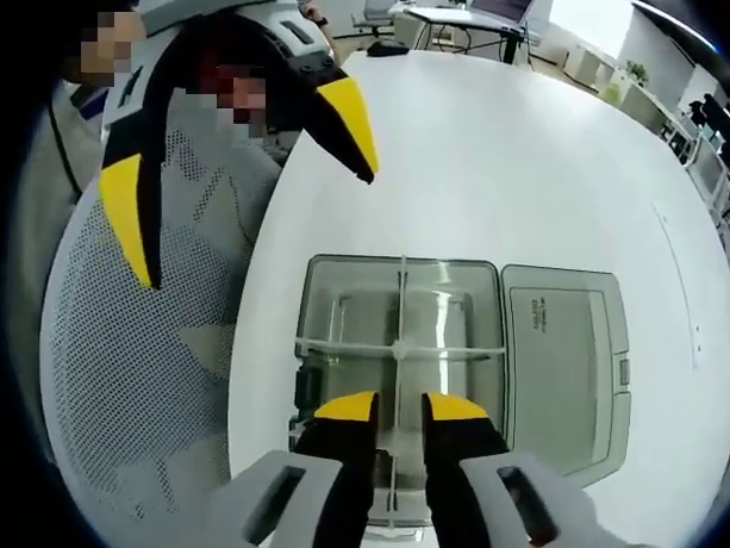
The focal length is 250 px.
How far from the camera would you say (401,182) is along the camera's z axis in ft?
0.763

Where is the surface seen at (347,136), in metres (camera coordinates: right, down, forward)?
(-0.008, -0.056, 0.092)

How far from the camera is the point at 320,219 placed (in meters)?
0.225

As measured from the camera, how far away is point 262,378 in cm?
17.2

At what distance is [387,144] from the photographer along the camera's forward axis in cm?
26.1

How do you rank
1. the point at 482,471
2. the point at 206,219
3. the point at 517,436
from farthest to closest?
the point at 206,219 > the point at 517,436 > the point at 482,471

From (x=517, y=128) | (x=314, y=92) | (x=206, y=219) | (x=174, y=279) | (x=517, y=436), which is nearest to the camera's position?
(x=314, y=92)

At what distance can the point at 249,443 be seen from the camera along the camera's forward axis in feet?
0.493

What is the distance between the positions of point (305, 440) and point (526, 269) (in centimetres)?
15.6

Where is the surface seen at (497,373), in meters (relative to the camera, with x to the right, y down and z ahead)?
(0.075, 0.058, 0.122)

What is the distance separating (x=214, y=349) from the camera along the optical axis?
0.202 meters

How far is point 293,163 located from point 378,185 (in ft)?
0.359

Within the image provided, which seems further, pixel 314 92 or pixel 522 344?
pixel 522 344

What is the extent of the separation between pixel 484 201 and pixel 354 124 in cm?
17.1

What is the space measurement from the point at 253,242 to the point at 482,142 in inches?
11.47

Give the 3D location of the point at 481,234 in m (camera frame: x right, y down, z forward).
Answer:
(0.101, -0.036, 0.200)

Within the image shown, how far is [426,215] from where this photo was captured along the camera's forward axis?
214 millimetres

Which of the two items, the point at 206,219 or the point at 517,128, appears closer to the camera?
the point at 206,219

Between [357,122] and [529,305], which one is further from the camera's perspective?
[529,305]

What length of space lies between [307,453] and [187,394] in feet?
0.602

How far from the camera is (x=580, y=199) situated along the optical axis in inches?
8.11

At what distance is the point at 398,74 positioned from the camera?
1.171 ft

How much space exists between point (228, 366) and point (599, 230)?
41.9 cm
